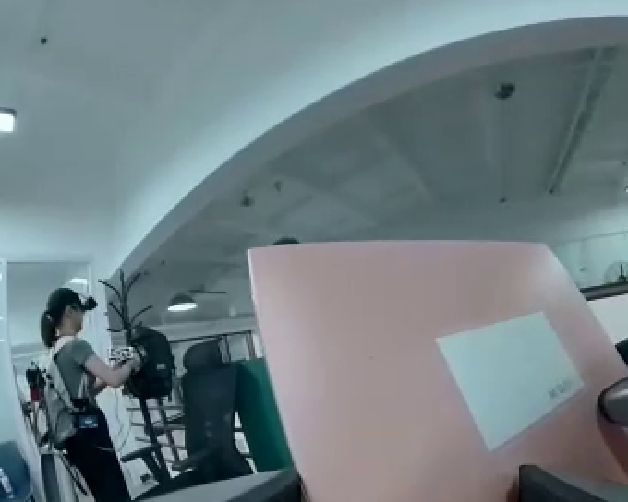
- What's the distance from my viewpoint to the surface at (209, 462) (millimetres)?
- Approximately 1123 millimetres.
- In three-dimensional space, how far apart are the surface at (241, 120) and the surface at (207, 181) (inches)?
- It comes to 16.1 inches.
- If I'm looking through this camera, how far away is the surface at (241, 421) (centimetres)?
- It's about 140.9 centimetres away.
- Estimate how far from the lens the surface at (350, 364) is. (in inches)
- Approximately 3.5 inches.
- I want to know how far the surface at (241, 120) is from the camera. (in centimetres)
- Around 173.0 centimetres.
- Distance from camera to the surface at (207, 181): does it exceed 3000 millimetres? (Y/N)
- N
